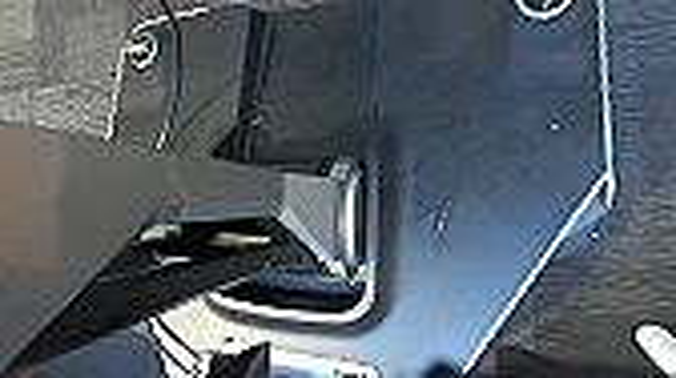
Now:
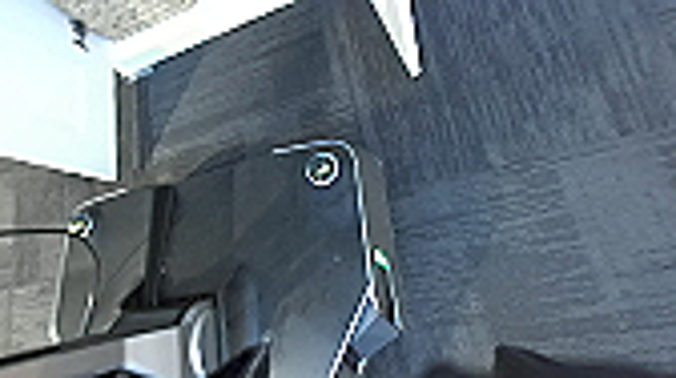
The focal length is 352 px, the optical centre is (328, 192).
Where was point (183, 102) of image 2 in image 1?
out of view
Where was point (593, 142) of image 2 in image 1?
out of view
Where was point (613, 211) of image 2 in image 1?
out of view
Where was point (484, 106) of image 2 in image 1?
out of view
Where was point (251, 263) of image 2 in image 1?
[406, 120]
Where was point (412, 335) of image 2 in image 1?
hidden
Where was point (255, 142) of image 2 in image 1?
out of view
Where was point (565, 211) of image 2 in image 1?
out of view
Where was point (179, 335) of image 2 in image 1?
[333, 189]
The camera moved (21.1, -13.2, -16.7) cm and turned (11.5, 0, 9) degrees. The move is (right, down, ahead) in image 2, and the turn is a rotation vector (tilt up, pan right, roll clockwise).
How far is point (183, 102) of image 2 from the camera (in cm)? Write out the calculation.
Same point in image 1: out of view, so can't triangulate
Depth by eye ≈ 108.1 cm
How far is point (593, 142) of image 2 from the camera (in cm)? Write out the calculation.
Same point in image 1: out of view, so can't triangulate
Depth by eye ≈ 71.1 cm
